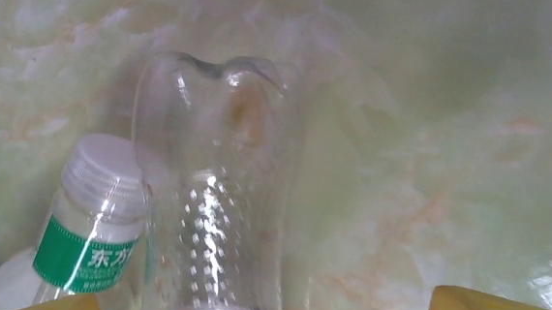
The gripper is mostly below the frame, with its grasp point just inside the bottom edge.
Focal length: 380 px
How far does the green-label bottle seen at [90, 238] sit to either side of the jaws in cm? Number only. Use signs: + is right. -7
